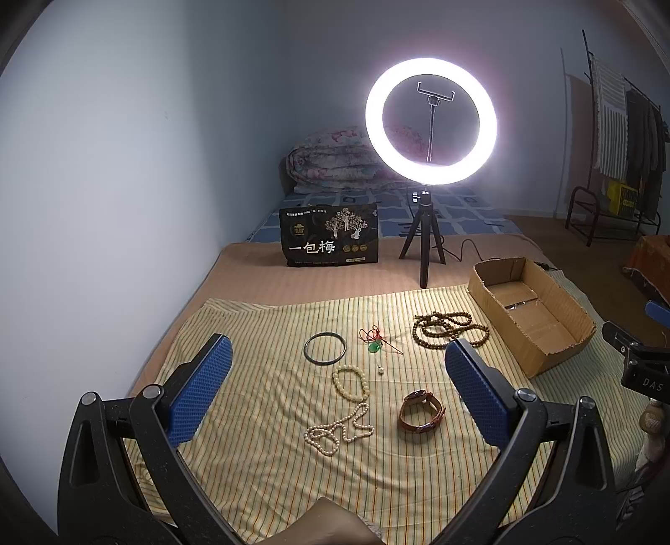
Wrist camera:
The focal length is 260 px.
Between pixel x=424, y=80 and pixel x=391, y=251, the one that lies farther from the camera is pixel x=391, y=251.
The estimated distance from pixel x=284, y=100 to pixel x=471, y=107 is 123 centimetres.
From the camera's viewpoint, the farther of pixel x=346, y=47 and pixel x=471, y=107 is pixel x=346, y=47.
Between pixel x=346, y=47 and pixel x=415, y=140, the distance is 85 centimetres.
